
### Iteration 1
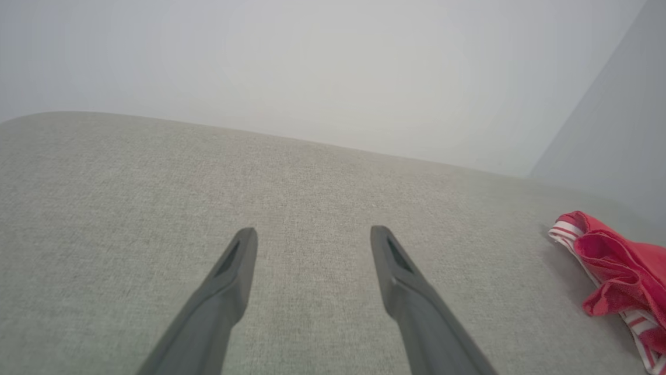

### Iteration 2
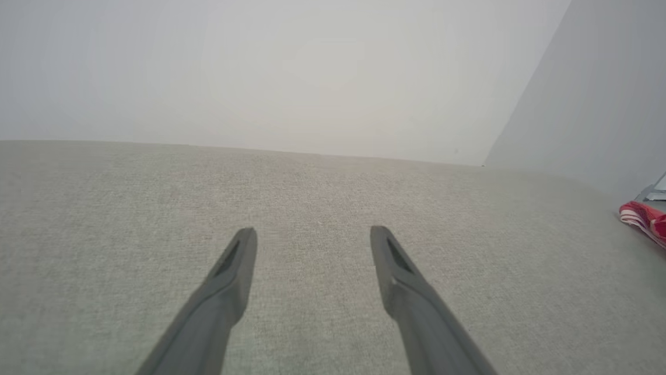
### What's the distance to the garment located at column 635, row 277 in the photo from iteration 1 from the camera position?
Approx. 23.4 centimetres


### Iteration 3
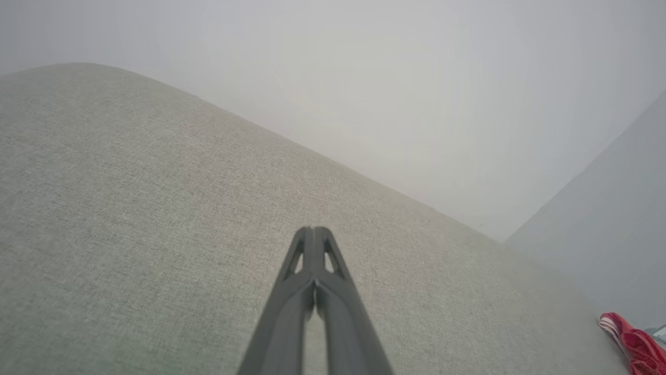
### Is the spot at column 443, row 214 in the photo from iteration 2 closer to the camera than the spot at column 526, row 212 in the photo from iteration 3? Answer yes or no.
Yes

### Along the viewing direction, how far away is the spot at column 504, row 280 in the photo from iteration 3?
Approx. 41.6 centimetres

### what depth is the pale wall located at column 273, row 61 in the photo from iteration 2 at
Approx. 49.8 centimetres

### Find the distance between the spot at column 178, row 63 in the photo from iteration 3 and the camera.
Approx. 58.5 centimetres

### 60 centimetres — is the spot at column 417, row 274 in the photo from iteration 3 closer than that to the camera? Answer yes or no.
Yes

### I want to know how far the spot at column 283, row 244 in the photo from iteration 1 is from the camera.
Approx. 23.3 centimetres

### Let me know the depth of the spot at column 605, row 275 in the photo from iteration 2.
Approx. 29.3 centimetres

